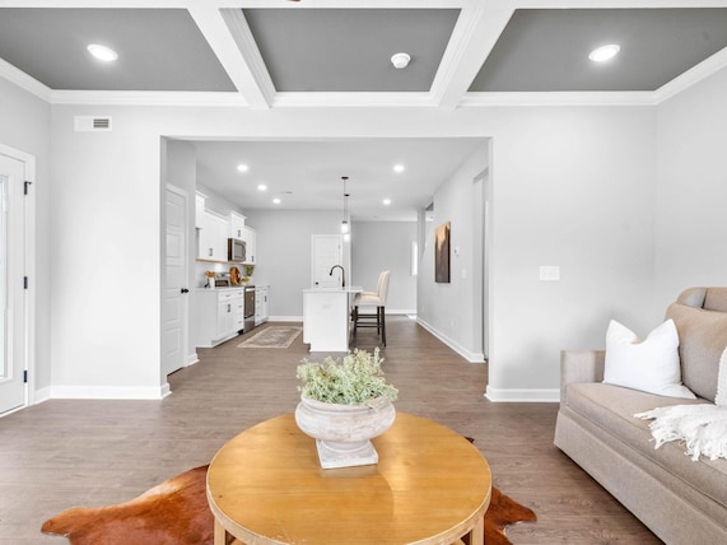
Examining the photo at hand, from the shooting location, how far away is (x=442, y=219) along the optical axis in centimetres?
622

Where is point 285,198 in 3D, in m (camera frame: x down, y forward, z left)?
(-1.47, 7.34, 1.54)

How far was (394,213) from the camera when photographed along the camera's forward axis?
29.1 feet

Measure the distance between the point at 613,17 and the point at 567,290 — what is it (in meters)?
1.97

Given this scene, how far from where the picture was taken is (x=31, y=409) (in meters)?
2.89

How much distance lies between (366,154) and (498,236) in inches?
86.1

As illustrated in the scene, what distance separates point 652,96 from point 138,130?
4.40 meters

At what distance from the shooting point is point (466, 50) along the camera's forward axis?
7.93 ft

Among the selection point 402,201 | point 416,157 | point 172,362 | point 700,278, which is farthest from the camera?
point 402,201

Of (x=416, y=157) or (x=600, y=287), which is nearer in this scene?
(x=600, y=287)

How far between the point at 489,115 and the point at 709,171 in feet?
5.36

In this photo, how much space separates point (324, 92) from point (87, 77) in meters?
1.87

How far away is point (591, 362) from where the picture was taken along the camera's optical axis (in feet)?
7.32

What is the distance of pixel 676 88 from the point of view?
9.91 ft

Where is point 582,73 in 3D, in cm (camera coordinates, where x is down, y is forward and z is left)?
(-153, 289, -167)

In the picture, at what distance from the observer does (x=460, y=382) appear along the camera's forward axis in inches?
147

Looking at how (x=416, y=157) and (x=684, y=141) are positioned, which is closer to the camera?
(x=684, y=141)

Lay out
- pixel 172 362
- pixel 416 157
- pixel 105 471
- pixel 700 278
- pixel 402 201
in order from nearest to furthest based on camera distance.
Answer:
1. pixel 105 471
2. pixel 700 278
3. pixel 172 362
4. pixel 416 157
5. pixel 402 201

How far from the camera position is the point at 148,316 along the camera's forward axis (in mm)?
3190

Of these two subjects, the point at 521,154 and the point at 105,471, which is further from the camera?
the point at 521,154

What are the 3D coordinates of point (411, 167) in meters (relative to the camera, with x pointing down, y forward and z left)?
(-1.47, 5.23, -0.67)

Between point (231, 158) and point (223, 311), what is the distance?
2.25m

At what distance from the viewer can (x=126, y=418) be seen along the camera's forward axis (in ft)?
9.01
